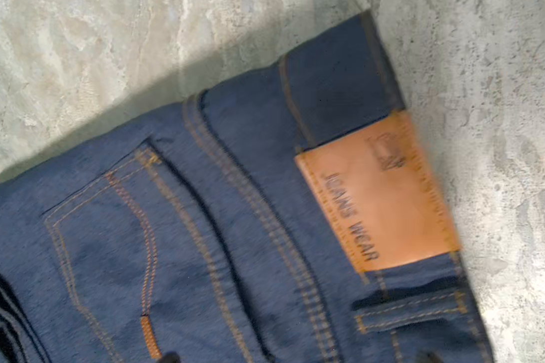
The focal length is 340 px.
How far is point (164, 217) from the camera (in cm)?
20.7
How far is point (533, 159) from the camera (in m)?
0.156
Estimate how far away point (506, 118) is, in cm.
15.7
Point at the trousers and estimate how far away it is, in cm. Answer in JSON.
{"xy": [159, 242], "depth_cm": 21.2}
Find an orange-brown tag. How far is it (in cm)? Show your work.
Location: (368, 176)
Edge pixels: (350, 134), (406, 263)
Apparent size = sqrt((406 - 350)^2 + (263 - 134)^2) = 141 px
Physical size ≈ 6.7 cm
Depth = focal length * physical size / apparent size = 340 * 6.7 / 141 = 16.2 cm
